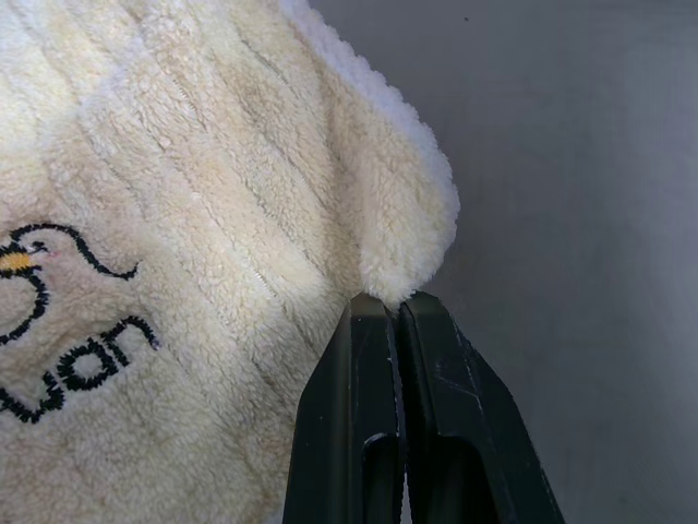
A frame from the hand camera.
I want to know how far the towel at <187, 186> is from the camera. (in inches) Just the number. 4
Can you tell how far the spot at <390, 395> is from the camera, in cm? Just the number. 6
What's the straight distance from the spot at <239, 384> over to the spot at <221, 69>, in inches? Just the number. 3
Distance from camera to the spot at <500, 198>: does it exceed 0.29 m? nope
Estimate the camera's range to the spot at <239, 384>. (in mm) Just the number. 93
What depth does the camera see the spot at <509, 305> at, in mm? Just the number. 116
